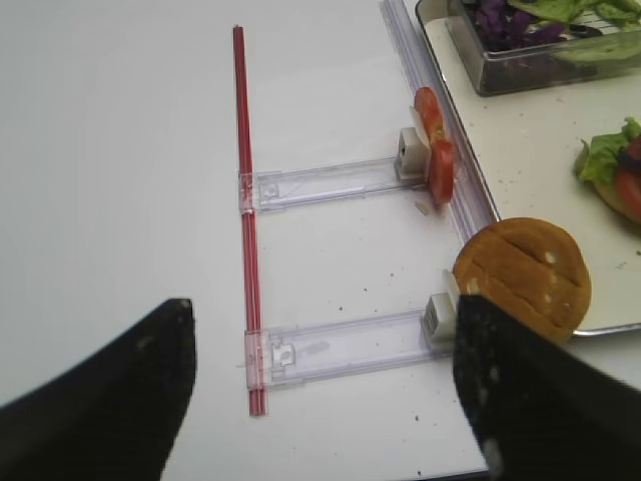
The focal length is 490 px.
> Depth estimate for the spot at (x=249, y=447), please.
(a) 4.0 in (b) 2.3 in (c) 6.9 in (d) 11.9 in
d
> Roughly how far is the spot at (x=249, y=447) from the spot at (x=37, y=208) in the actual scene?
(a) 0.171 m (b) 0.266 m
b
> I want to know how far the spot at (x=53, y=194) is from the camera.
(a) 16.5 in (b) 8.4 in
a
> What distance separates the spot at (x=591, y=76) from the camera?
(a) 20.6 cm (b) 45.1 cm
b
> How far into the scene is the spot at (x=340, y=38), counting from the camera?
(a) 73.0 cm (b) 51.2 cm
b
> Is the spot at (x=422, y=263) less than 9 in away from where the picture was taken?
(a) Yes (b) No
b
